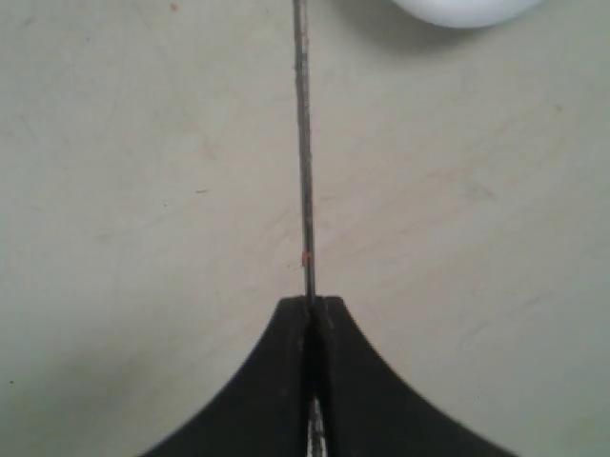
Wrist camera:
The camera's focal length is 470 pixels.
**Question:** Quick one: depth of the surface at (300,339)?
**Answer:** Seen from the camera, the surface at (300,339) lies at a depth of 9 cm.

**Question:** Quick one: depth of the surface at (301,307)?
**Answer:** Seen from the camera, the surface at (301,307) lies at a depth of 11 cm.

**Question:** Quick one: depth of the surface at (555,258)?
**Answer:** Seen from the camera, the surface at (555,258) lies at a depth of 17 cm.

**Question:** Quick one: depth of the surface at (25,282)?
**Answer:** Seen from the camera, the surface at (25,282) lies at a depth of 21 cm.

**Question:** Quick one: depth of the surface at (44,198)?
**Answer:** Seen from the camera, the surface at (44,198) lies at a depth of 19 cm.

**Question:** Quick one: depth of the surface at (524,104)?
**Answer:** Seen from the camera, the surface at (524,104) lies at a depth of 15 cm.

